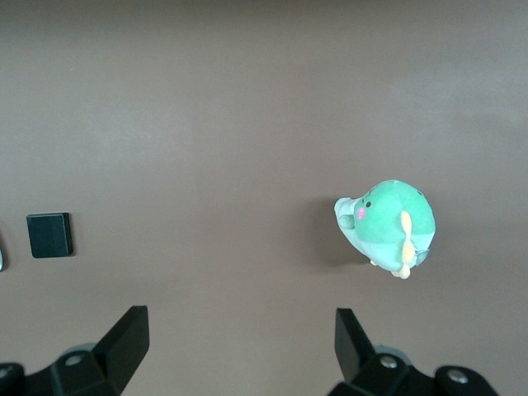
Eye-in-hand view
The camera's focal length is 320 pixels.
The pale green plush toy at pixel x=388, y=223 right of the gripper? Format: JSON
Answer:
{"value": true}
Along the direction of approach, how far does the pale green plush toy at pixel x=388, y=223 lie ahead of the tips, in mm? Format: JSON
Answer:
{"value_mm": 243}
